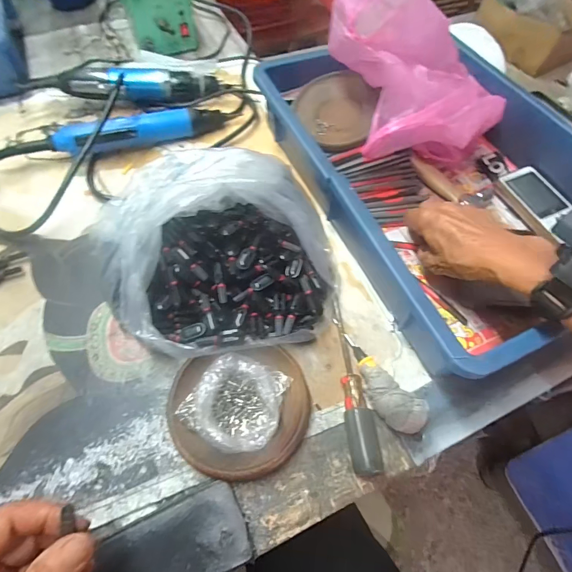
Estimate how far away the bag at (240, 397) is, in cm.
29.8
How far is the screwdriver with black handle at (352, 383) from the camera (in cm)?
32.4
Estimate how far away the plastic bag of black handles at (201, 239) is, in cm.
34.0
